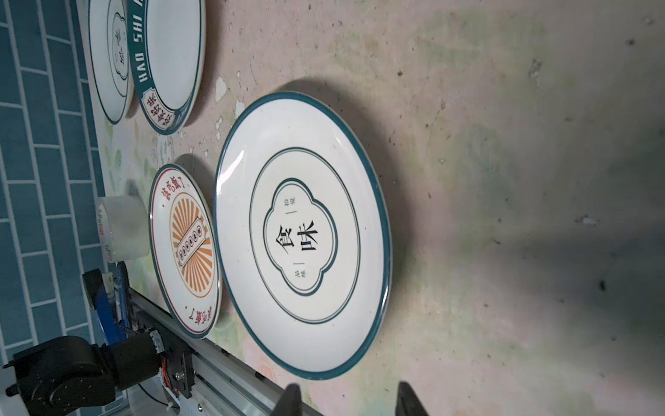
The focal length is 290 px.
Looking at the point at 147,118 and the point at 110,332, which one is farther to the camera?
the point at 110,332

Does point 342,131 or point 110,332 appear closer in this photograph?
point 342,131

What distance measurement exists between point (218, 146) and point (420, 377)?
248 mm

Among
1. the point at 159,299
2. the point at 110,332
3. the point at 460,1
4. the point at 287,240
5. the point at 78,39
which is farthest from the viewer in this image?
the point at 78,39

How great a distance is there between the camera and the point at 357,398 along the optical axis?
0.190 metres

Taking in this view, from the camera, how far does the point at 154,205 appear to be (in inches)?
14.48

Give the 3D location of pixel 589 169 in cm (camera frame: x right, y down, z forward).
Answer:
(9.5, -1.3, 10.5)

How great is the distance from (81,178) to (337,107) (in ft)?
2.227

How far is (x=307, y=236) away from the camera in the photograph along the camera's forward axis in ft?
0.672

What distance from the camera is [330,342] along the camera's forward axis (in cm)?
18.7

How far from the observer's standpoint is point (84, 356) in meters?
0.355

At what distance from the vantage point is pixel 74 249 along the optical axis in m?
0.610

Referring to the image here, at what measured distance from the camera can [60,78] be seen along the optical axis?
602mm

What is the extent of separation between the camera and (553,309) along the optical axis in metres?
0.114

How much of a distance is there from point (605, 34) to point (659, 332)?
98 millimetres

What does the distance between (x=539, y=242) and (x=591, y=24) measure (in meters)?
0.075

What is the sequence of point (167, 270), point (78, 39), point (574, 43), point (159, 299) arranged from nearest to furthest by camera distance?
point (574, 43)
point (167, 270)
point (159, 299)
point (78, 39)

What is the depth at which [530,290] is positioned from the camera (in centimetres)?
11.9

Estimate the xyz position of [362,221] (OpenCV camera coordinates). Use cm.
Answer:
(1.8, 0.8, 16.7)

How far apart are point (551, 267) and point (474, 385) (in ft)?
0.222

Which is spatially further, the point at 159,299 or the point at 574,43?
the point at 159,299

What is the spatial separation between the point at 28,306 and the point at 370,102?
0.754 m

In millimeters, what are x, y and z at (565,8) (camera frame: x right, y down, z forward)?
(85, -67, 108)
